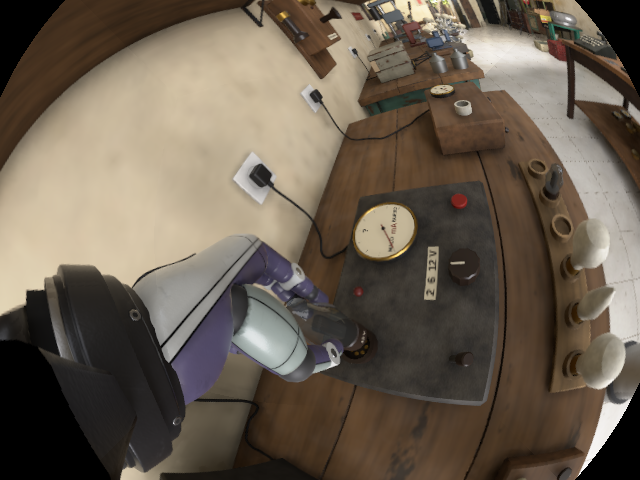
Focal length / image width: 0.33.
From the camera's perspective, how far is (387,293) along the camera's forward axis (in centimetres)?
24.9

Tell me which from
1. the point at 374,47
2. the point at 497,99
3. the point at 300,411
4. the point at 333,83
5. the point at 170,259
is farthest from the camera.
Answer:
the point at 374,47

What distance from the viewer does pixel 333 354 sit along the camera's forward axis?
0.399 feet

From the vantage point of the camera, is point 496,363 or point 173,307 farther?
point 496,363

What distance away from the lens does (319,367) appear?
0.335 feet

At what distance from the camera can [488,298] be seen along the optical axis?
6.76 inches

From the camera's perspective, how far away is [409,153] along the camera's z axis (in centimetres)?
48.8

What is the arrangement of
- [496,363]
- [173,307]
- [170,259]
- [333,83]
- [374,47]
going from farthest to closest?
[374,47], [333,83], [170,259], [496,363], [173,307]

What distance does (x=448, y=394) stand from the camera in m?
0.14

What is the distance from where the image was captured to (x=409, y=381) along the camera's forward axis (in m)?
0.18

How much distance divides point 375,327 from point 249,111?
19.12 inches

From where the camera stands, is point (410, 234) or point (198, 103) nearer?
point (410, 234)

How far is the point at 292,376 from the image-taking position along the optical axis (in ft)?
0.28

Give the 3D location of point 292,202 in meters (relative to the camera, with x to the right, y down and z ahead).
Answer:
(-0.062, -0.085, 0.468)

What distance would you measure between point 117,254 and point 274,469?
422 millimetres

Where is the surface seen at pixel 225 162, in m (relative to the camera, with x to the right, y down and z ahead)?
(-0.181, -0.148, 0.358)

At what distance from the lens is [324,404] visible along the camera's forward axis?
283mm

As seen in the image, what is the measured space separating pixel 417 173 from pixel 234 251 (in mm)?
465

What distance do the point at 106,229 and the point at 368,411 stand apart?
0.47 metres

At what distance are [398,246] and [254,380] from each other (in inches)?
15.66

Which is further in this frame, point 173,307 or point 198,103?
point 198,103

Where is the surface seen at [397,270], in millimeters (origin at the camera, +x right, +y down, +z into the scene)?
(100, 39, 258)
